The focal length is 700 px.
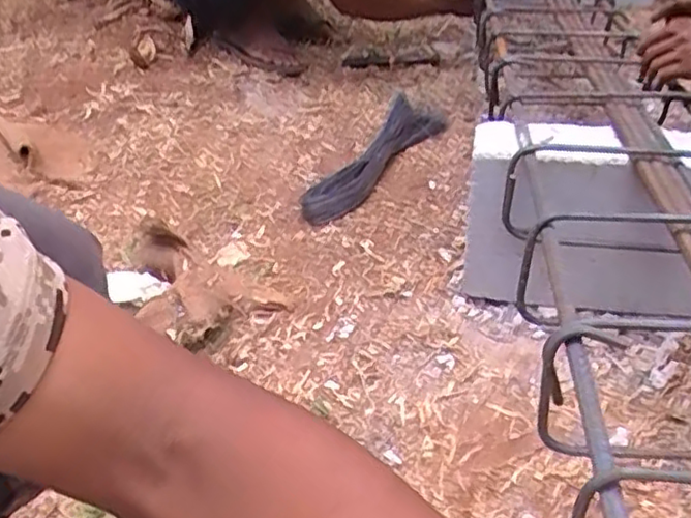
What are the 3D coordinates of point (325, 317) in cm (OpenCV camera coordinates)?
(-2.5, 7.2, 86.8)

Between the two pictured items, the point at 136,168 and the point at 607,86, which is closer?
the point at 607,86

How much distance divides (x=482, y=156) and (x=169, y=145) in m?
0.64

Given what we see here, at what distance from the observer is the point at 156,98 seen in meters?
1.40

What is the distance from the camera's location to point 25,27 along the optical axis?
1886mm

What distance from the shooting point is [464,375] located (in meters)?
0.79

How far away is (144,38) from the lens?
1.55 metres

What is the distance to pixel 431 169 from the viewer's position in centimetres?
122.8

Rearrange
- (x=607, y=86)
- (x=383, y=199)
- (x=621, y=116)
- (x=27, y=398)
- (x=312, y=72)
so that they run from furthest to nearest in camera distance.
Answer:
(x=312, y=72) → (x=383, y=199) → (x=607, y=86) → (x=621, y=116) → (x=27, y=398)

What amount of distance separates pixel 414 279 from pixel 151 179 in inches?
19.08

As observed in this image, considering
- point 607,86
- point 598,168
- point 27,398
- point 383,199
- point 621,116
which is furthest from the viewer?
point 383,199

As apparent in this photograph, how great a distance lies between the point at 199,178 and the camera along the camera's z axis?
1164 mm

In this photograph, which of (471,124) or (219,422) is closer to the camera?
(219,422)

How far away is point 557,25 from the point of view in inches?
54.35

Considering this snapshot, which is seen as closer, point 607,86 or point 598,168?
point 598,168

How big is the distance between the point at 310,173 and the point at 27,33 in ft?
3.63

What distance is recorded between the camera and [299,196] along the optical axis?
3.716ft

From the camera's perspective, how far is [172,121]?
4.238ft

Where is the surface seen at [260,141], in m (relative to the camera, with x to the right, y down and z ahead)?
(-0.156, -0.215, 1.290)

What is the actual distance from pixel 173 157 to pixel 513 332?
0.67 m

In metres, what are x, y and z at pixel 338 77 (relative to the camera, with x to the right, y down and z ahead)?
(-0.015, -0.405, 1.572)

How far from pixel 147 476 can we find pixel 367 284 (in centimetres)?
69.0

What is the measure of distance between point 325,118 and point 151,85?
379mm
